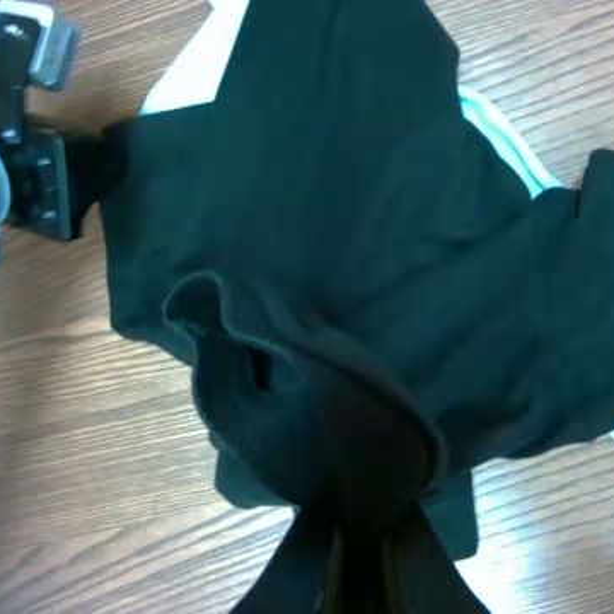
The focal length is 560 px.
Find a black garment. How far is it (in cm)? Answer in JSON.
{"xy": [427, 324], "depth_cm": 39.6}
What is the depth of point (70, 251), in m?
0.434
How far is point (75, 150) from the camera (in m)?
0.326
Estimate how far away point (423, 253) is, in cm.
40.2
